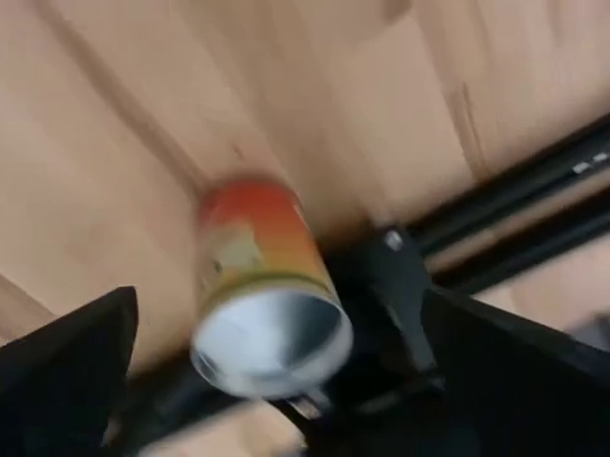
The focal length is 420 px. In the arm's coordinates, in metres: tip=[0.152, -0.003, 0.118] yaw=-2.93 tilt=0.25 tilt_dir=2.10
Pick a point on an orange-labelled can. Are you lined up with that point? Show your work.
Orange-labelled can: pixel (270, 298)
Going straight down, the gripper lands at: (251, 131)
Offset right in the image: about 0.001 m
Offset up in the image: about -0.030 m
Image right, in the arm's axes = (cos(yaw), sin(yaw)) = (cos(-2.93), sin(-2.93)) = (-0.978, -0.210)
Image up, in the arm's axes = (-sin(yaw), cos(yaw)) = (0.210, -0.978)
Move = offset right * image right + offset up * image up = 0.001 * (-0.978, -0.210) + (-0.030) * (0.210, -0.978) = (-0.007, 0.029) m
New position = tip + move = (0.152, -0.003) + (-0.007, 0.029) = (0.145, 0.026) m
Distance to move = sqrt((-0.007)^2 + 0.029^2) = 0.030 m
Lined up (within 0.02 m)? 0.030 >= 0.02, so no
